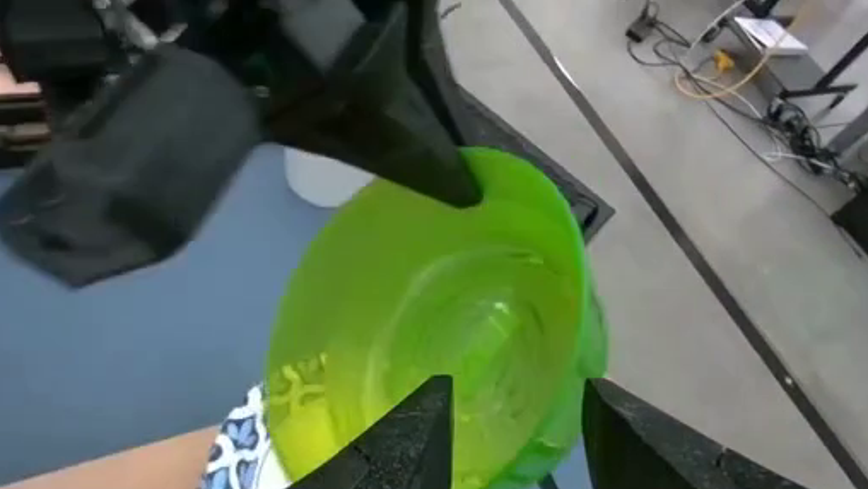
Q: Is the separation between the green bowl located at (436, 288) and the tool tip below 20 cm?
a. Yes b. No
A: a.
